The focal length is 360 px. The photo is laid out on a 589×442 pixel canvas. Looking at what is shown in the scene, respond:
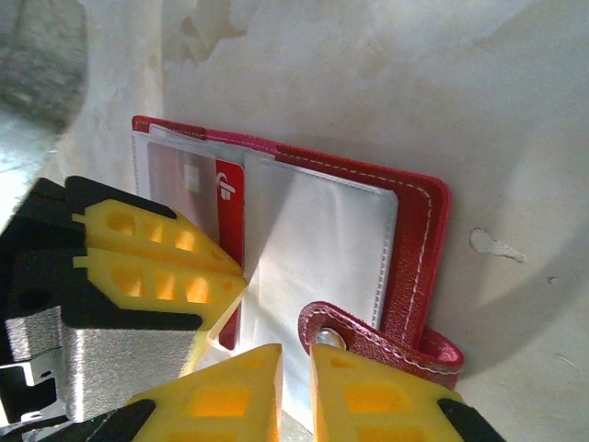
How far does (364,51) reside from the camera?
97 mm

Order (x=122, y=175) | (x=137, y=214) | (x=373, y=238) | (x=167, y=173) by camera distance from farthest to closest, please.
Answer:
(x=122, y=175)
(x=167, y=173)
(x=137, y=214)
(x=373, y=238)

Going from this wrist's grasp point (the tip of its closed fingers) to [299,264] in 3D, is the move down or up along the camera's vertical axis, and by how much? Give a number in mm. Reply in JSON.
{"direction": "up", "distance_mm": 22}

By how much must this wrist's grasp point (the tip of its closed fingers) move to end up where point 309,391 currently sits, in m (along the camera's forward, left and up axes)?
(0.042, -0.005, -0.027)

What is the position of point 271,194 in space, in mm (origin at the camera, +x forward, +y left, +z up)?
(126, 8, 10)

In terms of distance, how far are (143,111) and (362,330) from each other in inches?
6.54

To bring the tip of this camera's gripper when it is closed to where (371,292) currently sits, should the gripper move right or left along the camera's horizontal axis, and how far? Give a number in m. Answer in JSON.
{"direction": "right", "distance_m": 0.021}

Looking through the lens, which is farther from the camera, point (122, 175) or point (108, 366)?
point (122, 175)

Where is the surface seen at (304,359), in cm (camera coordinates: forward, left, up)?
(13.2, -0.3, -4.9)

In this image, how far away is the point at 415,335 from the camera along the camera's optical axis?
0.316 ft

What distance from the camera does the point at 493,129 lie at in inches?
3.11

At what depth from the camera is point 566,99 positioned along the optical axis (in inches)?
2.72

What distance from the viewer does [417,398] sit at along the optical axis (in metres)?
0.064

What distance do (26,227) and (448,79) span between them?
0.115 m

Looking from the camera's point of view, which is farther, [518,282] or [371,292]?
[371,292]

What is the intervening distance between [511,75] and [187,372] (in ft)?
0.410

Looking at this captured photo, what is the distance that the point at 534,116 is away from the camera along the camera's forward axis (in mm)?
73

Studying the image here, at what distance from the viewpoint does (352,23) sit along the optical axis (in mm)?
98

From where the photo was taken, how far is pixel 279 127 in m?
0.125

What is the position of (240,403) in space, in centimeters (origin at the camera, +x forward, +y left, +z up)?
(7.1, 1.1, -3.5)

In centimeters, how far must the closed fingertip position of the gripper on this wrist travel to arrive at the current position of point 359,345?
2.1

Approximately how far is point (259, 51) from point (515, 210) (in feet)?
0.312

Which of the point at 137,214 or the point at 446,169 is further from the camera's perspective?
the point at 137,214

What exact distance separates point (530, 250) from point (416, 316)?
0.104 ft

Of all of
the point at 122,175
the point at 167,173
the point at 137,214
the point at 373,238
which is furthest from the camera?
the point at 122,175

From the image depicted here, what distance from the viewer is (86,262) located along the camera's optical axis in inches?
3.91

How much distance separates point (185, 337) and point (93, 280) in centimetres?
3.0
